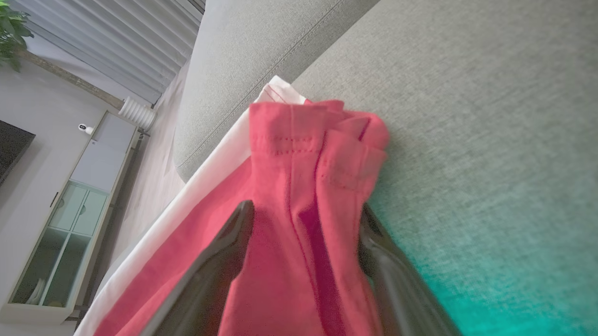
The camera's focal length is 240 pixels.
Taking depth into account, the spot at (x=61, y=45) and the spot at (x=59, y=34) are 13 cm apart.
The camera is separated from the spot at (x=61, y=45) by 290 cm.
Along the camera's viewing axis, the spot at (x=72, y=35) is 285 cm out.
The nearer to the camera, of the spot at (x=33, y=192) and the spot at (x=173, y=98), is the spot at (x=33, y=192).
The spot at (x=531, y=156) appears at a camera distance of 7 cm.
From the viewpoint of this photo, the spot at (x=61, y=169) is 219 cm away.
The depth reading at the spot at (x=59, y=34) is 282 cm.
